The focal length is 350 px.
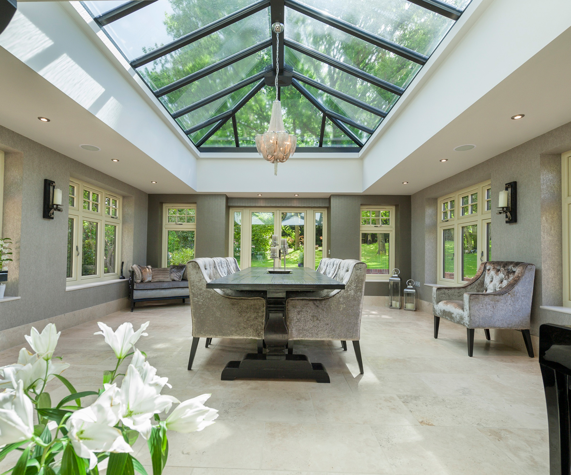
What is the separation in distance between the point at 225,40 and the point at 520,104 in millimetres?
3142

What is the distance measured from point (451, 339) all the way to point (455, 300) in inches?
18.0

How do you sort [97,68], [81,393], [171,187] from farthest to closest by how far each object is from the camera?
[171,187] > [97,68] > [81,393]

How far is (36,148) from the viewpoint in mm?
3855

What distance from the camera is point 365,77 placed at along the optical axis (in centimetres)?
440

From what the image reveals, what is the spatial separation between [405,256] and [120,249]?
536 centimetres

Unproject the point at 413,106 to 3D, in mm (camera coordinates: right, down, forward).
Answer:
(1485, -1521, 4059)

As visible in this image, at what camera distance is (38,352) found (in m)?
0.51

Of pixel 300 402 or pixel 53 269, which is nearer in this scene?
pixel 300 402

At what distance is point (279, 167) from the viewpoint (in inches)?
261

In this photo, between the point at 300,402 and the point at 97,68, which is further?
the point at 97,68

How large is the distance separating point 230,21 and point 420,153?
8.53ft

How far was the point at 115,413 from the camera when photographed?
36cm

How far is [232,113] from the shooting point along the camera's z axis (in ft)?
19.7

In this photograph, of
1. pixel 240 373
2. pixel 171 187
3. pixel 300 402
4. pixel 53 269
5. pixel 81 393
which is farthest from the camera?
pixel 171 187

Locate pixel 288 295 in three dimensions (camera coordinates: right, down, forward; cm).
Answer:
(3, 55, 328)

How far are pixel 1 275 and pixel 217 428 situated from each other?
2.78 metres

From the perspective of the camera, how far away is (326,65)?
181 inches

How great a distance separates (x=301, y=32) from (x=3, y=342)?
4576 mm

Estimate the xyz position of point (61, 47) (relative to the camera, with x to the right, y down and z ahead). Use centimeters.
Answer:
(-166, -141, 258)

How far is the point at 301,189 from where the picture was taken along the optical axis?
22.0 ft

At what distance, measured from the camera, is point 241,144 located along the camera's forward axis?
670 centimetres

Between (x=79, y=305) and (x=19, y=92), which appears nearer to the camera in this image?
(x=19, y=92)
